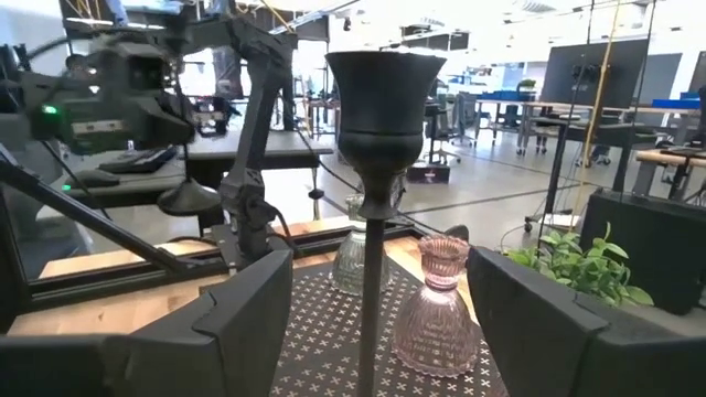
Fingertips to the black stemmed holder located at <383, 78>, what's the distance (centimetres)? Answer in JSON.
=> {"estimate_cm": 5.3}
